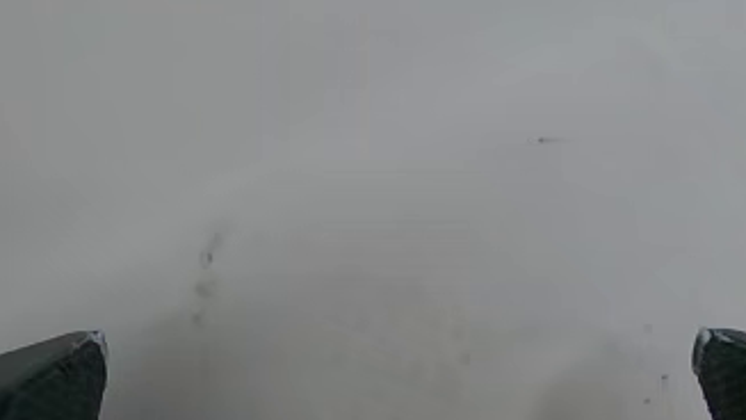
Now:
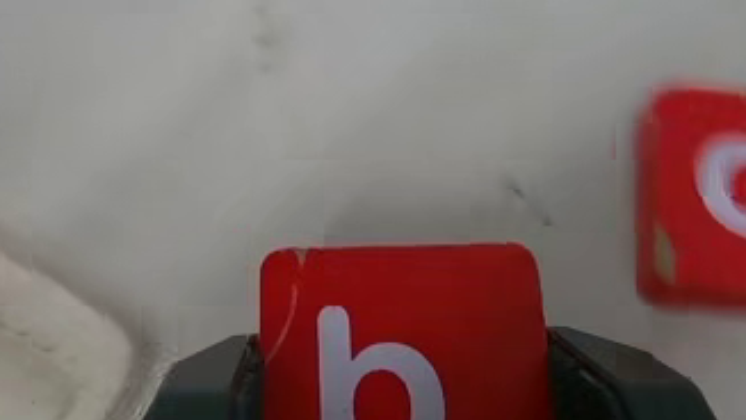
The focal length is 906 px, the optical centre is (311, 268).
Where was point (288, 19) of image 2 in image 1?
[230, 273]
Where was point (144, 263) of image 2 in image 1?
out of view
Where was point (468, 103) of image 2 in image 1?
[383, 414]
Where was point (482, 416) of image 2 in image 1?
moved
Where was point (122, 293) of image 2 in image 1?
out of view
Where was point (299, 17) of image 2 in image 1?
[242, 275]
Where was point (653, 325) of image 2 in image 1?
out of view
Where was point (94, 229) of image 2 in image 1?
out of view
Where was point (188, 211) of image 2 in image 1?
out of view
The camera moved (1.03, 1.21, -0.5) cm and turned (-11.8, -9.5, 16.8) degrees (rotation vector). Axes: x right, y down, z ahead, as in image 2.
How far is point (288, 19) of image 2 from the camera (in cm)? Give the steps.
In image 1: (230, 273)
Lens distortion: small
With the camera's turn undone = (230, 273) rotated by (11.8, 9.5, -16.8) degrees = (356, 88)
Disparity in y = 88 - 19 = 69 px
Pixels from centre = 88 - 268 = -180 px
Depth = (focal length × move down - pixels from centre × move ahead) / disparity = (906 × 1.21 - (-180) × (-0.5)) / 69 = (1096.26 - 90) / 69 = 1006.26 / 69 = 14.6 cm
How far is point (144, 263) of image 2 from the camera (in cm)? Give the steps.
In image 1: out of view, so can't triangulate
Estimated depth ≈ 12.4 cm
